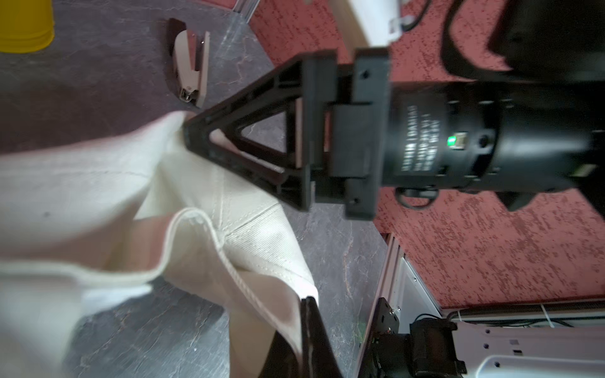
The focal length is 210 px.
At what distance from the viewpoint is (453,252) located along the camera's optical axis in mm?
578

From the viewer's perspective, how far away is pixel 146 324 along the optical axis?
0.687ft

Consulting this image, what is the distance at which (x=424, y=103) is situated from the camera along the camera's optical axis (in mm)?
103

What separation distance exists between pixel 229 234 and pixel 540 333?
0.391 meters

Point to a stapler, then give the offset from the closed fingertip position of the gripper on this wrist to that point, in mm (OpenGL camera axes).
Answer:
(189, 68), offset (-175, 227, -241)

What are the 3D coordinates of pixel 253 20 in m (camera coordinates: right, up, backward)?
(-0.130, 0.439, -0.596)

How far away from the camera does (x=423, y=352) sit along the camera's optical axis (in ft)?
1.010

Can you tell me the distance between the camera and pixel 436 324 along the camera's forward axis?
32.7 centimetres

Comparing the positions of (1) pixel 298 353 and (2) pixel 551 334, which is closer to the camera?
(1) pixel 298 353

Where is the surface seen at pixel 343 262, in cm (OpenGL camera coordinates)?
(9.0, -14.7, -44.4)

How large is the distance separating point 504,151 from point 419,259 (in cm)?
63.7

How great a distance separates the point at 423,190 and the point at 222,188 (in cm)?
11.6

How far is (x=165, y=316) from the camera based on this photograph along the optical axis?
0.725 feet

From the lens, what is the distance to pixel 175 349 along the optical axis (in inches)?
8.54

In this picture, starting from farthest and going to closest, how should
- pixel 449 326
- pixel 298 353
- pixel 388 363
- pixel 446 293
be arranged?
pixel 446 293 → pixel 388 363 → pixel 449 326 → pixel 298 353

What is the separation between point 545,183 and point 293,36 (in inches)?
23.86

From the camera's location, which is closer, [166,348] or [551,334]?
[166,348]

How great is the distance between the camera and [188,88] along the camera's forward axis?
0.321 metres
